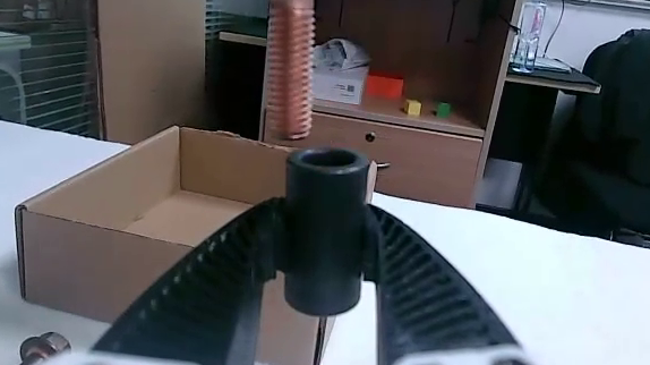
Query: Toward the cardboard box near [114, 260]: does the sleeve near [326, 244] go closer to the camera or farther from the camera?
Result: farther
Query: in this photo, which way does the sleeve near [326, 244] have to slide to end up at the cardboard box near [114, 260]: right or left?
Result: left
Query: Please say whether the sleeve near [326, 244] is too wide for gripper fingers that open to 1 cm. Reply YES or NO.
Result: YES
